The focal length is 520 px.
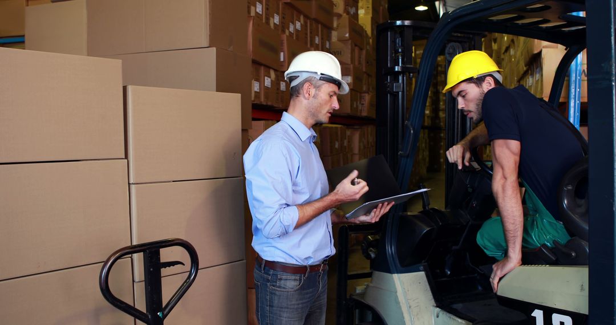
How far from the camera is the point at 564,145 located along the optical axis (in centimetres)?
203

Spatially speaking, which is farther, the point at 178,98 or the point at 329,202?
the point at 178,98

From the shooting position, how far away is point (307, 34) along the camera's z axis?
201 inches

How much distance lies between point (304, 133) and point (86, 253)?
101 cm

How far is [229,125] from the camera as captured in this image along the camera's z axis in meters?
2.67

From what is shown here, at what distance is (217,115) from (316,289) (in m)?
1.00

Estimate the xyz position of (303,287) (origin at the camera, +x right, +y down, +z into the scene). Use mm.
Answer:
(-20, 511, 2129)

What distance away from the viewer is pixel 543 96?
3498mm

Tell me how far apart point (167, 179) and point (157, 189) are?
68 millimetres

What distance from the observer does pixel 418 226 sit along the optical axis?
8.31 ft

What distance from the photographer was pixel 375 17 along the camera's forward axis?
7285 millimetres

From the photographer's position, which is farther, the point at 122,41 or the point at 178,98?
the point at 122,41

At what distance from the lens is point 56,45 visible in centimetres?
340

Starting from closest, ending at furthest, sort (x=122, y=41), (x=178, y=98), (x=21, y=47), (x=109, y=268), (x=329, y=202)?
(x=109, y=268)
(x=329, y=202)
(x=178, y=98)
(x=122, y=41)
(x=21, y=47)

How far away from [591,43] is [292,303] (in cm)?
141

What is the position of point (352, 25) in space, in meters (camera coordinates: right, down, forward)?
(0.53, -1.60, 6.09)

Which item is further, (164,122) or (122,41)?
(122,41)

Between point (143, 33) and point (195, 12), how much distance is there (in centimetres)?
40

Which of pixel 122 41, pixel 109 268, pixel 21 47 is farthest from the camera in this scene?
pixel 21 47

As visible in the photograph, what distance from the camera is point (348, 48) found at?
5980 millimetres

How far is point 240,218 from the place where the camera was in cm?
272

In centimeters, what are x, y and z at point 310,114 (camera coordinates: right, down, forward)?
(1, -21, 221)

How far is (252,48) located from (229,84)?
0.92 m
